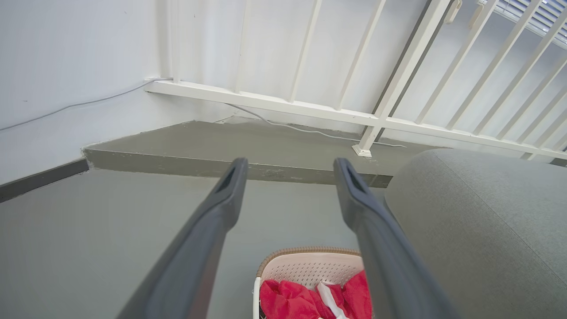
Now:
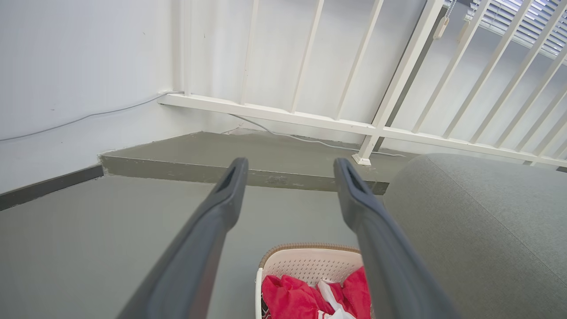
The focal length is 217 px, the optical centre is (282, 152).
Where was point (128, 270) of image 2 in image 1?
[117, 274]
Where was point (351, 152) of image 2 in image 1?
[351, 142]
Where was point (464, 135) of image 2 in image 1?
[468, 126]
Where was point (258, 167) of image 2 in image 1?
[255, 160]
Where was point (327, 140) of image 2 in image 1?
[326, 130]
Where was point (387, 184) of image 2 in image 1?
[389, 177]
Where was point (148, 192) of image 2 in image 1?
[137, 187]
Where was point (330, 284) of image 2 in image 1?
[330, 286]
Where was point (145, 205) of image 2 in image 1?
[134, 203]
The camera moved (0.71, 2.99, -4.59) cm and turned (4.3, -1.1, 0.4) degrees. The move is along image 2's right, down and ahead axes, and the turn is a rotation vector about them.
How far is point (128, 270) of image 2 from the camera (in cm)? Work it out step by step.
Match in image 1: (117, 274)
Lens distortion: too large to triangulate
Estimated depth: about 48.9 cm
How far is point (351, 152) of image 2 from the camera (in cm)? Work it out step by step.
Match in image 1: (351, 142)
Lens distortion: small
Corrected for the turn = (351, 142) rotated by (-4.3, 1.1, -0.4) degrees = (356, 158)
Shift in y = 158 - 152 = 6 px, too small to triangulate
Estimated depth: about 109.0 cm
